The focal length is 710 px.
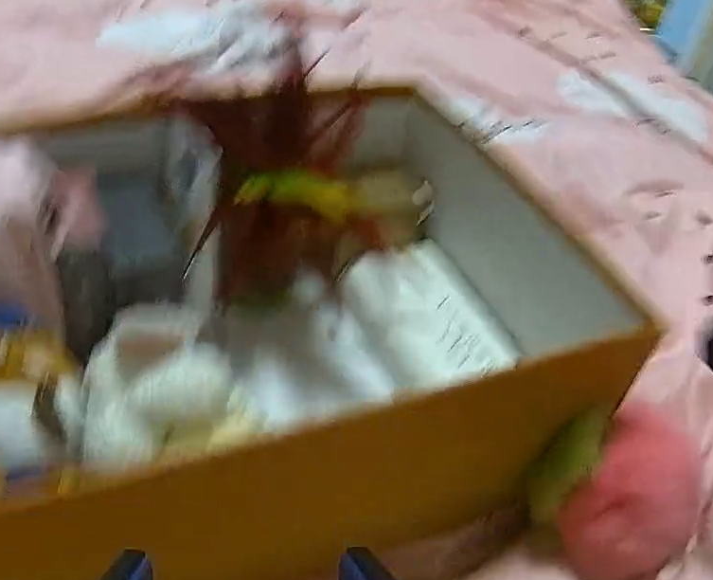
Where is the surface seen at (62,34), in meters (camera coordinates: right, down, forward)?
(-0.246, -0.232, 0.555)

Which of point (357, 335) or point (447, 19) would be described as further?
point (447, 19)

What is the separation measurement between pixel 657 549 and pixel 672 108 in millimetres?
679

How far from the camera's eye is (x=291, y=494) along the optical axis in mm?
223

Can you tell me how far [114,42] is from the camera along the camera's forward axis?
581 millimetres

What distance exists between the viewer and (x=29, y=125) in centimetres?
30.9

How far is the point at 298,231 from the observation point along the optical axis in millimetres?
355

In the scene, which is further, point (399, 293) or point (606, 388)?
point (399, 293)

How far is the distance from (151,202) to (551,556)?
25.7 cm

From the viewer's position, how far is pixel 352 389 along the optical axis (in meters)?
0.369

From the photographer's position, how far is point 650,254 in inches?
18.43

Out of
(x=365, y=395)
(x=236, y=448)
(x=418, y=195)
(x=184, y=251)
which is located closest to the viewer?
(x=236, y=448)

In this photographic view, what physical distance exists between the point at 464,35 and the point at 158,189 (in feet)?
2.124

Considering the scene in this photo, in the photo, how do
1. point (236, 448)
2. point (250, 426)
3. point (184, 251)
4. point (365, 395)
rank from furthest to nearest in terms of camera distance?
point (365, 395) → point (184, 251) → point (250, 426) → point (236, 448)

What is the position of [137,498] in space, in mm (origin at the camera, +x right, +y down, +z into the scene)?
(-61, 58, 184)

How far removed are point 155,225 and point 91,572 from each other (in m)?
0.179

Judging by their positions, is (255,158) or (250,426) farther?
(255,158)

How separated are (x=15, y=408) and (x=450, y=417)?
158 millimetres

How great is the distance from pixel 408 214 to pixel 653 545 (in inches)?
8.95

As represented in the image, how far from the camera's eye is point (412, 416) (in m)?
0.227

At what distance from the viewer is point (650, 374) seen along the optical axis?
39.6 cm

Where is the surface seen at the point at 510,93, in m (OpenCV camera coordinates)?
(0.177, -0.224, 0.768)

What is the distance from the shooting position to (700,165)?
0.710m
